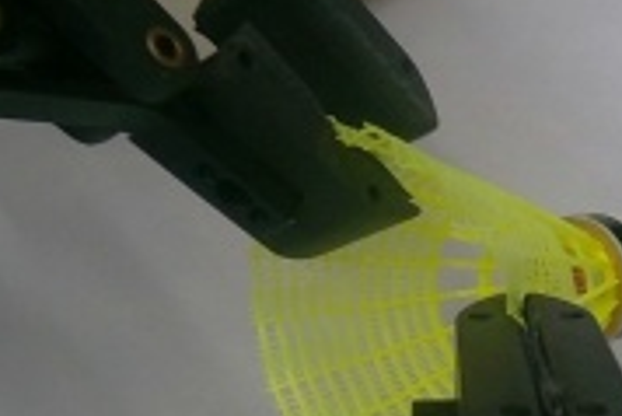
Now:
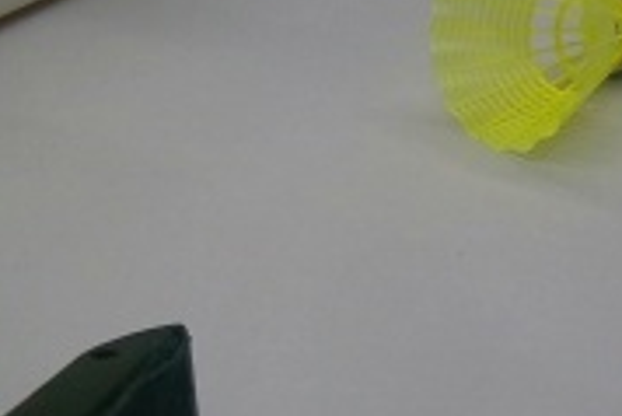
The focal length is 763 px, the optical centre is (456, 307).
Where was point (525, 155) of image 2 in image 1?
out of view
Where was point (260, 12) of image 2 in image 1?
out of view
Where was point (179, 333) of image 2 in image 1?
on the gripper
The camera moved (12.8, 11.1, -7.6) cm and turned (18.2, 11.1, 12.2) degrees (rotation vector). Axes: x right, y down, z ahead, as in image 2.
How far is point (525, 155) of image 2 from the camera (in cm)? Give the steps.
In image 1: out of view, so can't triangulate
Depth by eye ≈ 23.9 cm
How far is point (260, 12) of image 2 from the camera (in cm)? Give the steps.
In image 1: out of view, so can't triangulate
Depth by eye ≈ 33.8 cm
